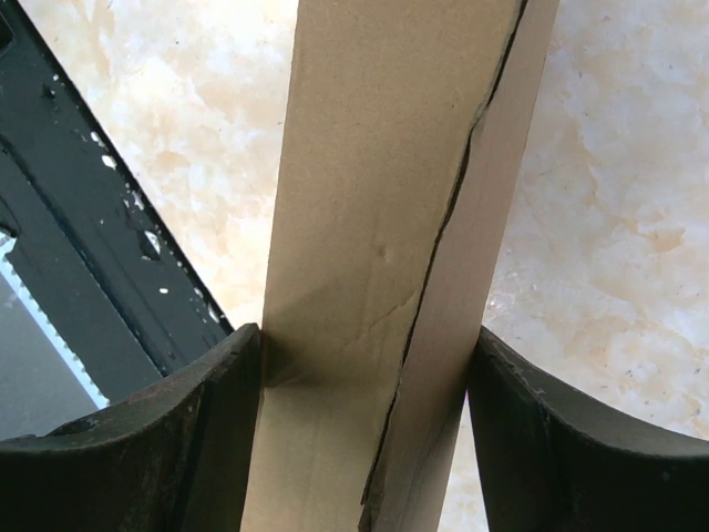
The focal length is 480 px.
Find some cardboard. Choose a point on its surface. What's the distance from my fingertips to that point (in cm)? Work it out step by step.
Where the fingertips would meet: at (367, 335), depth ≈ 14.9 cm
Cardboard: at (404, 144), depth ≈ 11.2 cm
Forward = object depth − fingertip depth = 11.2 − 14.9 = -3.7 cm
Right of the fingertips ≈ 1.0 cm
Down from the fingertips ≈ -5.0 cm
Distance = √(forward² + right² + down²) = √((-3.7)² + 1.0² + (-5.0)²) = 6.3 cm
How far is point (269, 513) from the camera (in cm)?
14.8
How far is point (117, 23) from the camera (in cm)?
30.6
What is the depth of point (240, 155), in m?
0.32
